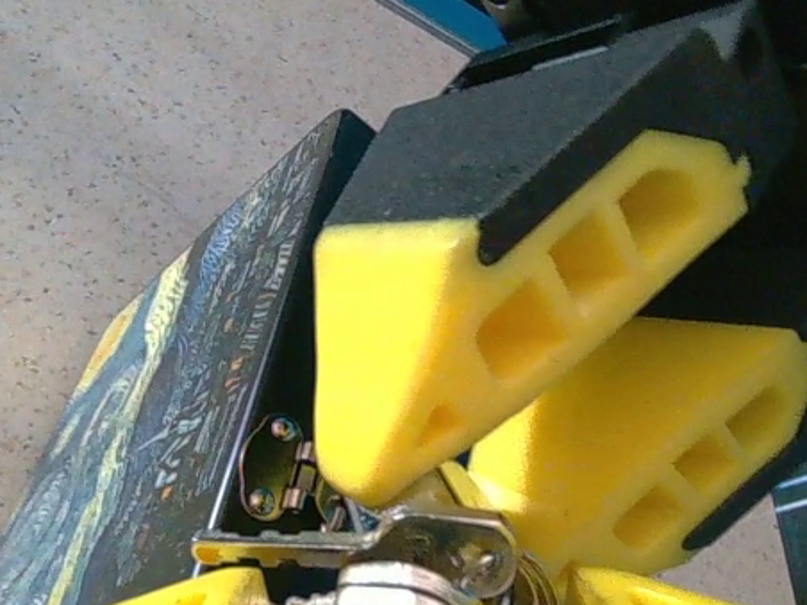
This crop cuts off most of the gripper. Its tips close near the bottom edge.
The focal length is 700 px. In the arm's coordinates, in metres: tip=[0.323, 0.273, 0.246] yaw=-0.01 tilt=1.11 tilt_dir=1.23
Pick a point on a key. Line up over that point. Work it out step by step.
Key: pixel (466, 545)
Spot straight below the gripper: (414, 602)
Error right in the image ~ -0.001 m
Error up in the image ~ 0.004 m
Image right, in the arm's axes = (cos(yaw), sin(yaw)) = (cos(-0.01), sin(-0.01)) = (1.000, -0.010)
Image up, in the arm's axes = (-sin(yaw), cos(yaw)) = (0.010, 1.000)
Move = error right * image right + error up * image up = -0.001 * (1.000, -0.010) + 0.004 * (0.010, 1.000) = (-0.001, 0.004) m
Target = tip + move = (0.323, 0.273) + (-0.001, 0.004) = (0.322, 0.277) m
Length of the move = sqrt((-0.001)**2 + 0.004**2) = 0.004 m
Lined up already (within 0.02 m)? 0.004 < 0.02, so yes
